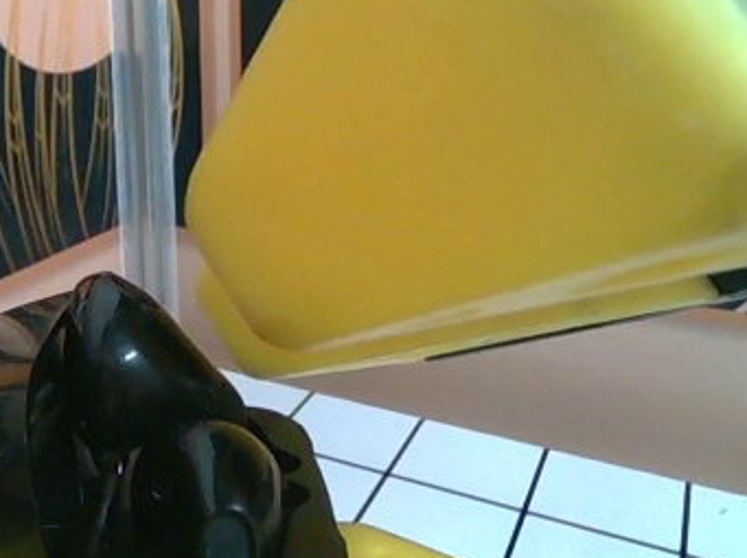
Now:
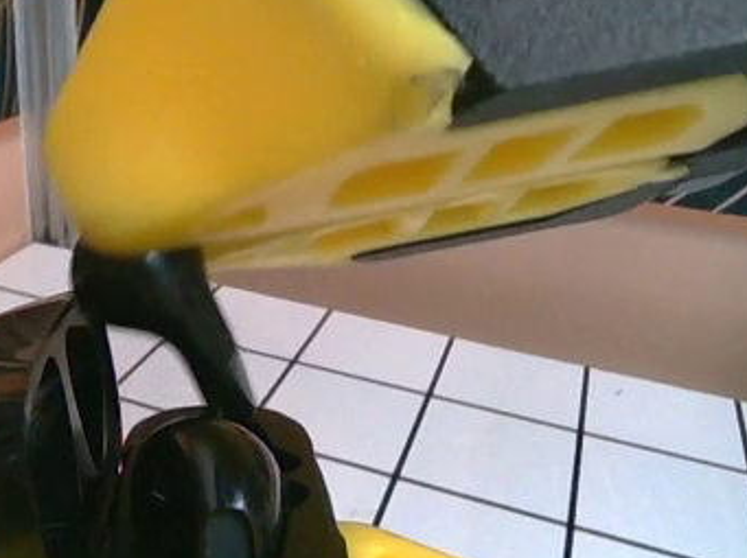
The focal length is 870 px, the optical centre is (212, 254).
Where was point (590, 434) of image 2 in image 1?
[694, 557]
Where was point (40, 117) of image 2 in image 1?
[139, 225]
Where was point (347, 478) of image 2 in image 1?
out of view
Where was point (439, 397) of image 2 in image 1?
[534, 513]
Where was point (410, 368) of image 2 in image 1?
[505, 483]
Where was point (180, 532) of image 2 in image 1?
on the gripper
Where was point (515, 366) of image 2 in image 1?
[613, 481]
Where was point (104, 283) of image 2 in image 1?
moved
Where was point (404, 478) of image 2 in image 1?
out of view
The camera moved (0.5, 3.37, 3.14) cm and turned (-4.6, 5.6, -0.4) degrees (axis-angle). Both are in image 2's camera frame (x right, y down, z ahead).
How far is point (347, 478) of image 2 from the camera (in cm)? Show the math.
Match in image 1: out of view, so can't triangulate
Depth: about 51.8 cm
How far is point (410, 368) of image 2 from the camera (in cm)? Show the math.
Match in image 1: (505, 483)
Lens distortion: small
With the camera's turn undone = (505, 483) rotated by (4.6, -5.6, 0.4) degrees = (408, 406)
Parallax in y = 406 - 368 = 38 px
Pixels from centre = 406 - 254 = 152 px
Depth = (focal length * move down - pixels from centre * move ahead) / parallax = (870 * 3.37 - 152 * 3.14) / 38 = (2931.9 - 477.28) / 38 = 2454.62 / 38 = 64.6 cm
